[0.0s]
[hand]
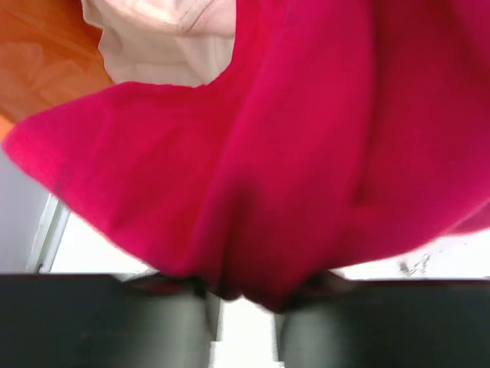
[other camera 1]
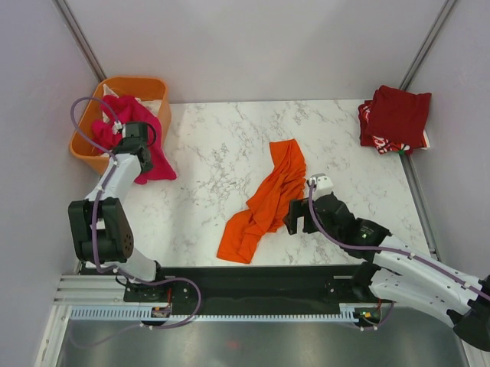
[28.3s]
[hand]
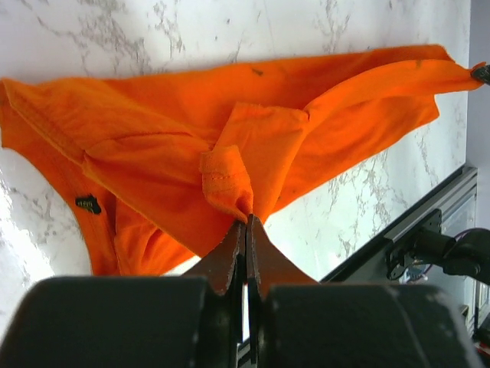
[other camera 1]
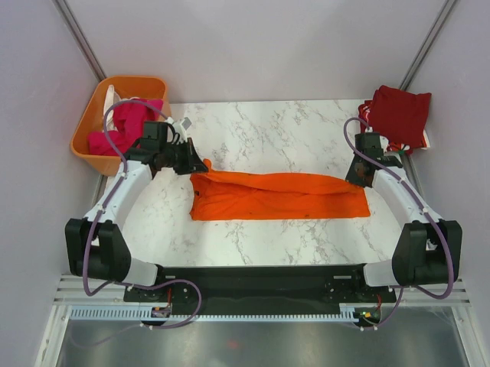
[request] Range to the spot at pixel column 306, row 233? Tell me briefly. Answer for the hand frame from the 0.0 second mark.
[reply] That's 7.9 centimeters.
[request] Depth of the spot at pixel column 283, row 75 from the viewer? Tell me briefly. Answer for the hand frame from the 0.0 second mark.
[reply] 8.0 centimeters, roughly.
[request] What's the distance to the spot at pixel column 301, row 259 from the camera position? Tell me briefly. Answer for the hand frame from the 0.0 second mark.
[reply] Roughly 7.9 centimeters.
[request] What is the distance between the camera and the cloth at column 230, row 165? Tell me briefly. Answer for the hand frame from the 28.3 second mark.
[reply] Depth: 14.7 centimeters.
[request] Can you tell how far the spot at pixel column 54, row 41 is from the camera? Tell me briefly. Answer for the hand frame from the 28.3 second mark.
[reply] 22.4 centimeters or so.
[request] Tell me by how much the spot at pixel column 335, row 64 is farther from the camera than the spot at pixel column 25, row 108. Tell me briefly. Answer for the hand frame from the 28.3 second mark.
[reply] by 18.5 centimeters
